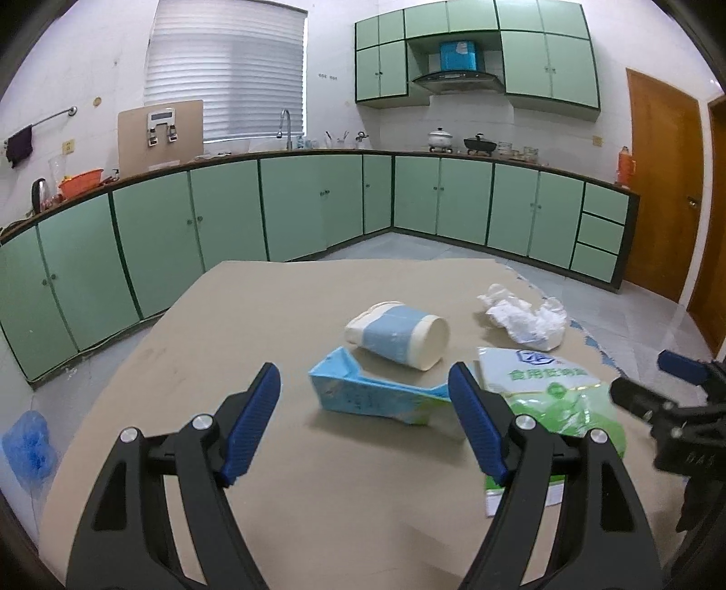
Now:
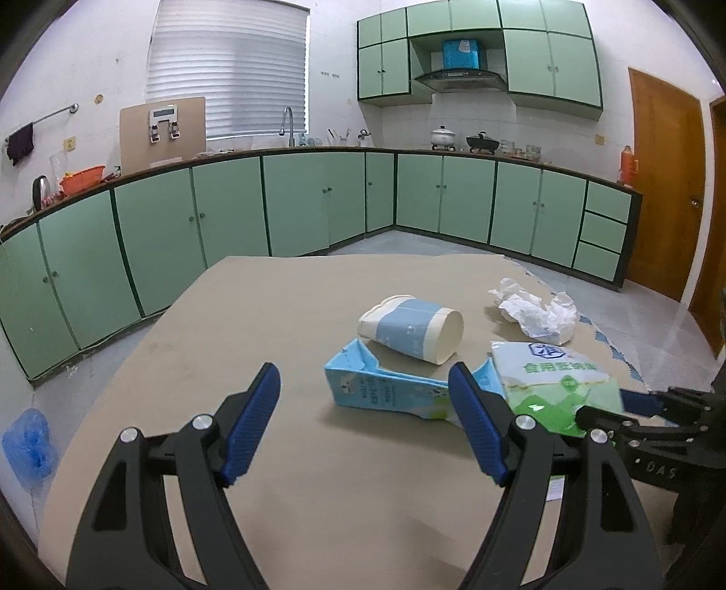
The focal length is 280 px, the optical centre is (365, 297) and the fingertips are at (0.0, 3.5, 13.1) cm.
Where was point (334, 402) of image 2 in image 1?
[321, 406]
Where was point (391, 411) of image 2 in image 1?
[376, 416]
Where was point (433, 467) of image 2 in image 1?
[416, 471]
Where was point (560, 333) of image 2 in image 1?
[548, 339]
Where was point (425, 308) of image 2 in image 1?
[410, 315]
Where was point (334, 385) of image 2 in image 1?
[320, 390]
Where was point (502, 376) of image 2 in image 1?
[488, 383]
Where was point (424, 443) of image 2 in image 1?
[407, 448]
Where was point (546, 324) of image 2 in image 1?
[534, 330]
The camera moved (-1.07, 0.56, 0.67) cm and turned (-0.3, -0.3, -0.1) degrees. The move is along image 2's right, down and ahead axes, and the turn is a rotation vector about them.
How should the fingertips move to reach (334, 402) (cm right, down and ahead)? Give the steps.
Same point in image 1: (321, 406)
Lens distortion: too large to triangulate
Estimated depth ~ 20.8 cm
Right of the camera ~ -2.5 cm
Down from the camera ~ 8.2 cm
Offset = (right, down, depth) - fingertips = (-2.5, 8.2, 20.8) - (0.0, 3.5, 13.1) = (-2.5, 4.7, 7.7) cm
Between the fingers? no
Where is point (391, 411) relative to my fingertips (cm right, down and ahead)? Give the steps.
Same point in image 1: (376, 416)
Lens distortion: too large to triangulate
Estimated depth ~ 19.8 cm
Right of the camera ~ 2.0 cm
Down from the camera ~ 8.6 cm
Offset = (right, down, depth) - fingertips = (2.0, 8.6, 19.8) - (0.0, 3.5, 13.1) = (2.0, 5.1, 6.7) cm
Between the fingers? no
